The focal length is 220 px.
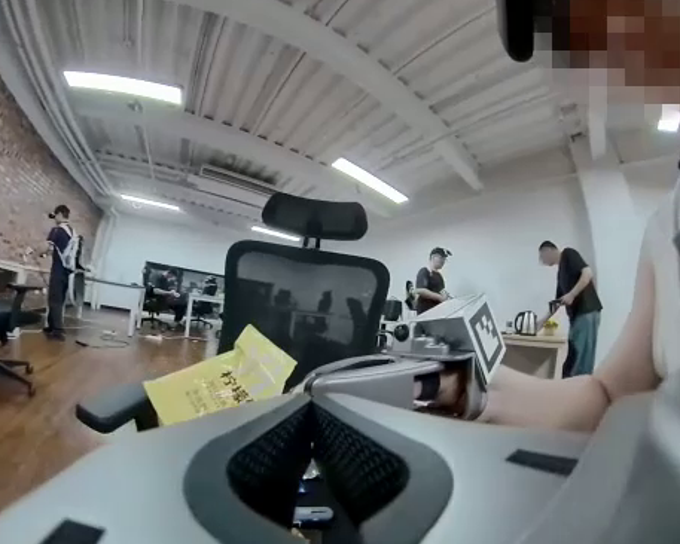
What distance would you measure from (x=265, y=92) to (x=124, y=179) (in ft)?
10.769

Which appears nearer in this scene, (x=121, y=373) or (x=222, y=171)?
(x=121, y=373)

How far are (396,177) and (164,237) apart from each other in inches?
173.81

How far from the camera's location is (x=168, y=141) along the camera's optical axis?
99.77 inches

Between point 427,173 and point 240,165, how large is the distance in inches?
116.54

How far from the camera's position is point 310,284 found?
2.212 feet

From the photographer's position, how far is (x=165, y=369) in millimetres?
1627

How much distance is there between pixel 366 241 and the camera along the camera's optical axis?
4499 millimetres

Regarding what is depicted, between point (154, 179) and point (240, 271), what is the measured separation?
396.0cm

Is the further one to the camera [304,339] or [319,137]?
[319,137]

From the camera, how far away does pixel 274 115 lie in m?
2.306

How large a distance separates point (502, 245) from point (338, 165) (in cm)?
226.2

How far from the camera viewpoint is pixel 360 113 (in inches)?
89.05

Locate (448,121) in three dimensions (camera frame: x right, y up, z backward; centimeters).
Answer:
(124.7, 167.3, -219.2)

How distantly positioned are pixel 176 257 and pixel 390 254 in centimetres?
409.3

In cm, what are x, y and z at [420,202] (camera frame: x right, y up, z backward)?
(135.5, 115.5, -369.2)

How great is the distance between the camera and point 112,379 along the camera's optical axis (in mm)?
1075

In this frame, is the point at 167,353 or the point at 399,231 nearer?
the point at 167,353

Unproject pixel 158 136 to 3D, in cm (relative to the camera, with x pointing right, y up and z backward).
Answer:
(-253.5, 203.4, -235.6)

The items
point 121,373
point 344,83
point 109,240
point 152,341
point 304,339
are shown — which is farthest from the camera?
point 109,240

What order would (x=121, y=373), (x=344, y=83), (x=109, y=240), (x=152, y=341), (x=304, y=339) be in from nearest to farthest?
1. (x=304, y=339)
2. (x=121, y=373)
3. (x=344, y=83)
4. (x=152, y=341)
5. (x=109, y=240)

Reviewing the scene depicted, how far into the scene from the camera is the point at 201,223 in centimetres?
404.0

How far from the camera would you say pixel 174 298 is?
3.475 meters
